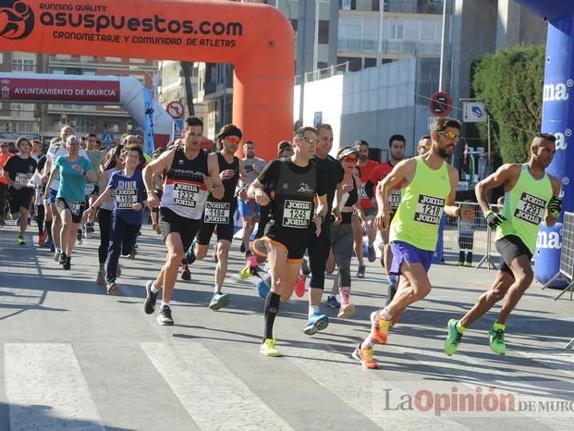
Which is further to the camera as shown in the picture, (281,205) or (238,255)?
(238,255)

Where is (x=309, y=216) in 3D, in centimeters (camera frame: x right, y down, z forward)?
(19, 1, 948)

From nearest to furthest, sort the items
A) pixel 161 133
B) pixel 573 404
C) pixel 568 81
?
pixel 573 404, pixel 568 81, pixel 161 133

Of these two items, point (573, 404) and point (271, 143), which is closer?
point (573, 404)

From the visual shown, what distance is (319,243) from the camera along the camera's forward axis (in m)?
10.3

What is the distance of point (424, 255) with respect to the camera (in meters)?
8.97

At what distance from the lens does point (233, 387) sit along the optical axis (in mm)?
7536

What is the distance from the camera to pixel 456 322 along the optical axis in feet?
30.4

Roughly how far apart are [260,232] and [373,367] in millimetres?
3699

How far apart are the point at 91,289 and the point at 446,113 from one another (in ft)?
36.6

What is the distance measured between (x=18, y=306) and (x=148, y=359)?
3.35 metres

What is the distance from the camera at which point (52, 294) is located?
12562 mm

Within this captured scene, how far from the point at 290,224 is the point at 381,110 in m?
32.5

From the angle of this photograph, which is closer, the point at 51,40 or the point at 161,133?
the point at 51,40

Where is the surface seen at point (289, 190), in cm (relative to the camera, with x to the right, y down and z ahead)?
(2, -21, 937)

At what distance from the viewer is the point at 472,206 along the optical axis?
810 inches

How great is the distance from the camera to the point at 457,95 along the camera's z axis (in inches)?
1497

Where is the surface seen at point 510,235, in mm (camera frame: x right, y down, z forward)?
(1930, 171, 9643)

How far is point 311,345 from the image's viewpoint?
958cm

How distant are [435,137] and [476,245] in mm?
11562

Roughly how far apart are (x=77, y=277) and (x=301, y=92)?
63.8 ft

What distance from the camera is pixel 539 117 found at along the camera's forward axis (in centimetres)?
3057

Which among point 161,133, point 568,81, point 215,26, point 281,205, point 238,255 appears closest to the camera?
point 281,205
